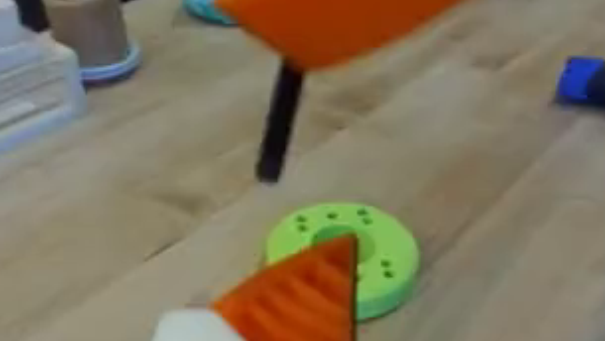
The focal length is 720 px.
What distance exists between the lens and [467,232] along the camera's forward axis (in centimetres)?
45.8

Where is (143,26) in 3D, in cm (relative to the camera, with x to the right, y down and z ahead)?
(-15.0, -13.6, 71.2)

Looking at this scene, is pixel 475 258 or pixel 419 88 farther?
pixel 419 88

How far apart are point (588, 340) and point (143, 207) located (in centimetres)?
28.3

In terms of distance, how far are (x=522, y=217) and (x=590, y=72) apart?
0.610ft

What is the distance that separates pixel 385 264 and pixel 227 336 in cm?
29.1

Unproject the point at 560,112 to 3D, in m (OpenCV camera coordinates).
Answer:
(0.215, -0.049, 0.595)

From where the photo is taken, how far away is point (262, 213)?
1.547ft

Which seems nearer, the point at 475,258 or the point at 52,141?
the point at 475,258

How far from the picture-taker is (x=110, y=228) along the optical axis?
1.491 ft

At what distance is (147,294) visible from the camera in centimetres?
40.7

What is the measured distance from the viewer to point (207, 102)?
1.947 ft

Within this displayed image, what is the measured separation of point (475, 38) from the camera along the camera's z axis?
0.713m

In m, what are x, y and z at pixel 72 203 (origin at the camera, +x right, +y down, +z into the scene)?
(-0.148, 0.022, 0.475)

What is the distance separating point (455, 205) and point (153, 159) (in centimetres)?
21.4

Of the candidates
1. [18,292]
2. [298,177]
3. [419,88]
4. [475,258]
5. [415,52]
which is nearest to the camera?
[18,292]

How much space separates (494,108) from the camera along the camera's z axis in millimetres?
599

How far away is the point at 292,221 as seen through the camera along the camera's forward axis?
434 millimetres

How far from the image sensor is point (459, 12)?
0.770 metres

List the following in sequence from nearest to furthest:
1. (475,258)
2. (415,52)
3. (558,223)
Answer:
1. (475,258)
2. (558,223)
3. (415,52)

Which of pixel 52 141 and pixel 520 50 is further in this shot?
pixel 520 50

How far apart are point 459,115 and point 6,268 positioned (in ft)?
1.163

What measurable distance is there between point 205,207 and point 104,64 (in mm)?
195
